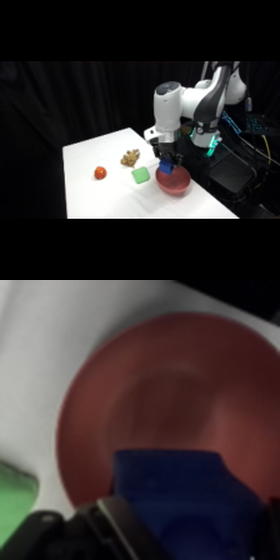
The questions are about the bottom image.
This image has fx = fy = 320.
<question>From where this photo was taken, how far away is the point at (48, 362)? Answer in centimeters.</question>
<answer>Estimated at 25.5 centimeters.</answer>
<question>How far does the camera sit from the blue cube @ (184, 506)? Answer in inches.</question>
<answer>4.6 inches, roughly.</answer>
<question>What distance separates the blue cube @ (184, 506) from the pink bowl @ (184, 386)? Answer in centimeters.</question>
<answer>About 16.5 centimeters.</answer>
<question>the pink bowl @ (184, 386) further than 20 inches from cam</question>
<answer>no</answer>
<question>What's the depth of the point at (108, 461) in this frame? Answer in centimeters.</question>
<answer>Somewhere near 26.4 centimeters.</answer>
